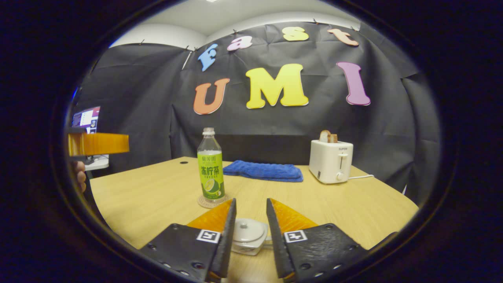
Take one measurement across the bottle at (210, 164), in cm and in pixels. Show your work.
Actual span ≈ 5.5 cm
Edges: (198, 166), (222, 163)
Span in the image = √((222 - 198)² + (166 - 163)²) = 24 px
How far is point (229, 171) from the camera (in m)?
0.52
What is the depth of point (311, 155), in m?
0.53
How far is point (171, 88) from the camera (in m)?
0.83
